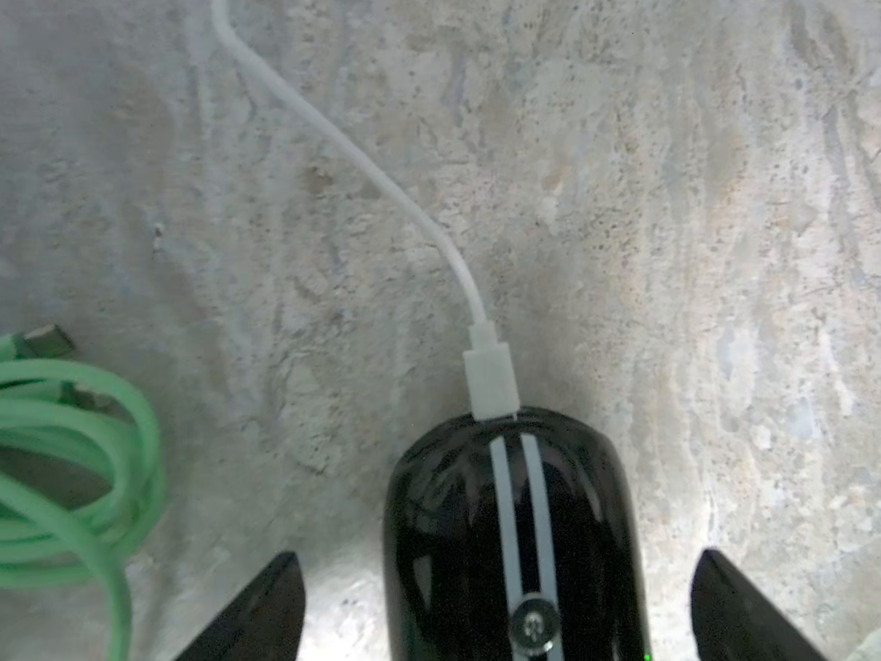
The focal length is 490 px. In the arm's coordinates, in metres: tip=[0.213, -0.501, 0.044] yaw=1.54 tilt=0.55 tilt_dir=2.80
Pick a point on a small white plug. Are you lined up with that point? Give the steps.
Small white plug: at (494, 397)
Going straight down, the gripper lands at: (498, 566)
Gap right in the image ≈ 0.003 m
Gap up in the image ≈ 0.027 m
Image right, in the arm's axes = (cos(yaw), sin(yaw)) = (cos(1.54), sin(1.54)) = (0.031, 1.000)
Image up, in the arm's axes = (-sin(yaw), cos(yaw)) = (-1.000, 0.031)
Move = gap right × image right + gap up × image up = 0.003 × (0.031, 1.000) + 0.027 × (-1.000, 0.031) = (-0.027, 0.004) m
New position = tip + move = (0.213, -0.501) + (-0.027, 0.004) = (0.186, -0.497) m
Length of the move = √((-0.027)² + 0.004²) = 0.027 m
Lined up (within 0.02 m)? 0.027 ≥ 0.02, so no
